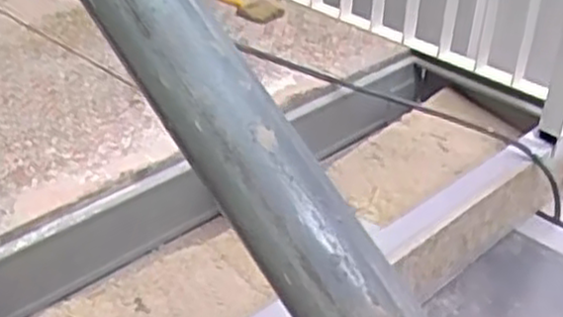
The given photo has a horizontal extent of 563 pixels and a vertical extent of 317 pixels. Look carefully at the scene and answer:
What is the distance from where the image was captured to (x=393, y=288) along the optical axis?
0.31m

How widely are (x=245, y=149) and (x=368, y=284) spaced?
0.240ft

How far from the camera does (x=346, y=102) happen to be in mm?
1487

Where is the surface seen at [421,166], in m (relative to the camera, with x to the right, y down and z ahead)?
(0.269, 0.016, 1.485)

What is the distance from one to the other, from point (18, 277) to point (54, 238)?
8.0cm

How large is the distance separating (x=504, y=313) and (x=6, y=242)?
793mm

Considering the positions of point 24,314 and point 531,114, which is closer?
point 24,314

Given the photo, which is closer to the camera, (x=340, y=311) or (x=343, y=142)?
(x=340, y=311)

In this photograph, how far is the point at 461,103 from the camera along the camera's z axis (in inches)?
64.02

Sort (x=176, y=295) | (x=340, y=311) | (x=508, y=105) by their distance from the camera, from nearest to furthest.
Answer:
1. (x=340, y=311)
2. (x=176, y=295)
3. (x=508, y=105)

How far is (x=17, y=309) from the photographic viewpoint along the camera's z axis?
1.18 m

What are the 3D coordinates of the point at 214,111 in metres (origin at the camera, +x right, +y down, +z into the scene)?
(-0.028, -0.019, 0.315)

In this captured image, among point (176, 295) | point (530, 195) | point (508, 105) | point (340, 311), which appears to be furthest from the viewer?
point (508, 105)

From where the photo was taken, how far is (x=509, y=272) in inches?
52.47

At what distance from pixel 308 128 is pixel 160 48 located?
1.19 m

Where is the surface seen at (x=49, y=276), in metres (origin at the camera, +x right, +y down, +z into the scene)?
(-0.364, 0.186, 1.199)

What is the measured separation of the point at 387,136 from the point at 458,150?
0.14 m

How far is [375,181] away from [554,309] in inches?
15.13

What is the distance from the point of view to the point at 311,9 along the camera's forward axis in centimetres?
171.0

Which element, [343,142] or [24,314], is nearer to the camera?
[24,314]

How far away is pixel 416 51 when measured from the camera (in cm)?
163.2

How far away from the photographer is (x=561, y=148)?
57.15 inches

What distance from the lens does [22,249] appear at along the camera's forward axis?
113.1 centimetres
